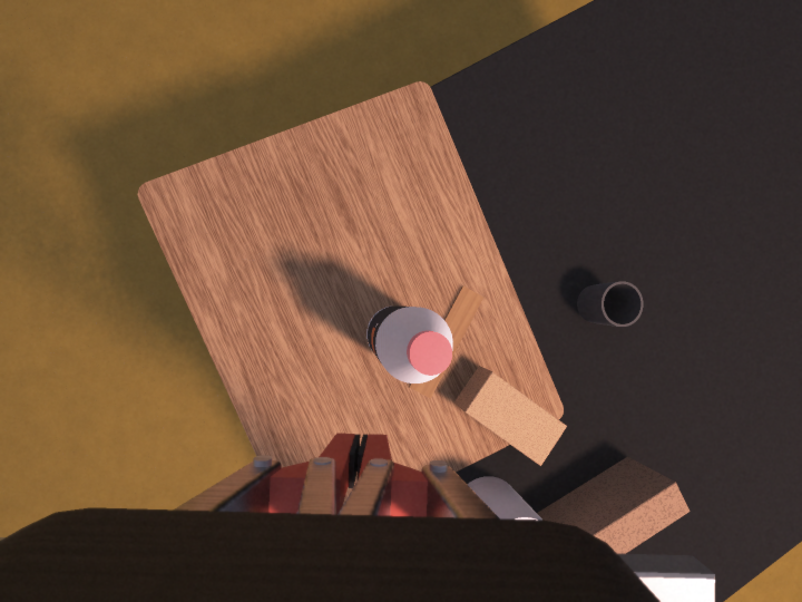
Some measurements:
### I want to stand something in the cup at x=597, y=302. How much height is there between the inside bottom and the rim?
~51 mm

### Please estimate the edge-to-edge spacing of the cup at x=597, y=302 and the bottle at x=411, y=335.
~191 mm

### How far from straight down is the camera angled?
~8 degrees

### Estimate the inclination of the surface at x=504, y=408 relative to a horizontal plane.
~0 degrees

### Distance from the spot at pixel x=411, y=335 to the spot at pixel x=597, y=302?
~266 mm

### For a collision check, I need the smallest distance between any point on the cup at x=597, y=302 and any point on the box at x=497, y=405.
~119 mm

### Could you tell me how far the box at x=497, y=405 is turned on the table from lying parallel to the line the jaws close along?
~34 degrees

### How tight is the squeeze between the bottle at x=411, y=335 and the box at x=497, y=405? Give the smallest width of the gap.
~71 mm

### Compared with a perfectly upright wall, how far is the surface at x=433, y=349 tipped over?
~90 degrees

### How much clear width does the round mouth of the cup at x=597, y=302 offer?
~44 mm

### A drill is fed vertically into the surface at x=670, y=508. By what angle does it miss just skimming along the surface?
~90 degrees

